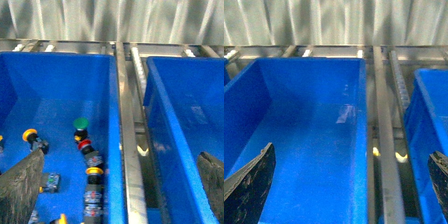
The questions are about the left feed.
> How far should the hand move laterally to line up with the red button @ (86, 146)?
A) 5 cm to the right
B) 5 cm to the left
B
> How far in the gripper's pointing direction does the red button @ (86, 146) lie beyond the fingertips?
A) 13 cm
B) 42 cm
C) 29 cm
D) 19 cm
C
